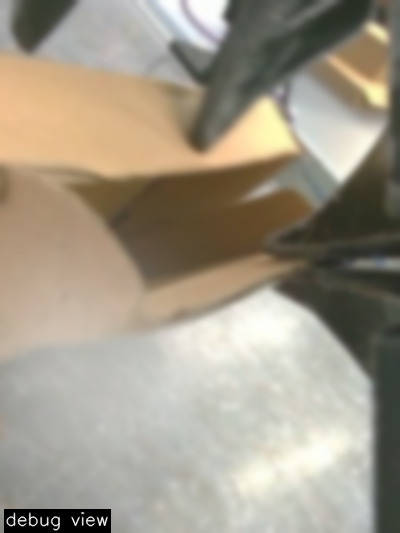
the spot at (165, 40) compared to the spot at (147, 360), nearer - The spot at (147, 360).
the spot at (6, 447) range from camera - 21.3 cm.
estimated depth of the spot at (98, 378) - 25.8 cm.
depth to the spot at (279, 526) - 24.6 cm.
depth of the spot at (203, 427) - 26.7 cm.
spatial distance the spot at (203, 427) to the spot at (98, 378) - 5.6 cm.
